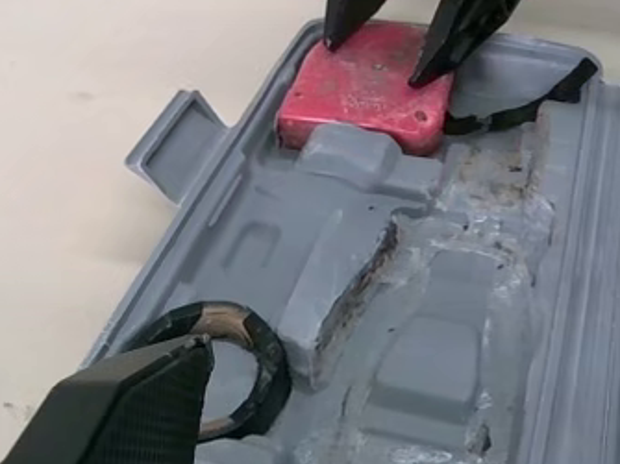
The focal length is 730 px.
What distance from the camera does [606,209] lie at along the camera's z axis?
0.221 m

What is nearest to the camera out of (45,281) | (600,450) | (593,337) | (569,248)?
(600,450)

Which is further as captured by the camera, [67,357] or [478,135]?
[478,135]

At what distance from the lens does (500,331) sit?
0.202 metres

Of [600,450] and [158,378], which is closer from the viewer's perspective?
[158,378]

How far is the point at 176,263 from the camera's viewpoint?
0.221 metres

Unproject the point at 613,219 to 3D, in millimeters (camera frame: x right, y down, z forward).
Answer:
(94, -4, 216)

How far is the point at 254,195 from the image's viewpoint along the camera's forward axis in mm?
249

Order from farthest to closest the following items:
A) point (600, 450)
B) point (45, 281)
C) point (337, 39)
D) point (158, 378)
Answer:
point (337, 39), point (45, 281), point (600, 450), point (158, 378)

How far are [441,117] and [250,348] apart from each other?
0.372ft

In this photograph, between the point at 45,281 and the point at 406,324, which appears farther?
the point at 45,281

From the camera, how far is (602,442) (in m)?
0.163

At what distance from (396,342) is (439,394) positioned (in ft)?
0.067

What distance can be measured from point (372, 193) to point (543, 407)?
0.318 ft

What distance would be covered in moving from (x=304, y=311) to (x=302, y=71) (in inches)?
4.39

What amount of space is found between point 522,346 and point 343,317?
0.052 m

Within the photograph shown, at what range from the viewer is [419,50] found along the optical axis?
10.99 inches

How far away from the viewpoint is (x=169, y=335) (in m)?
0.204

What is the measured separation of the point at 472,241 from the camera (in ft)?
0.748

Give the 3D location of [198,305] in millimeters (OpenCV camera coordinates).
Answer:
(-30, 21, 206)

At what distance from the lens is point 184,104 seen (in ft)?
0.789

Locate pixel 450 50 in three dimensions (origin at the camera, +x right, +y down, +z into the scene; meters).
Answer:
(0.050, -0.064, 0.262)

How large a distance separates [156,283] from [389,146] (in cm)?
9.1
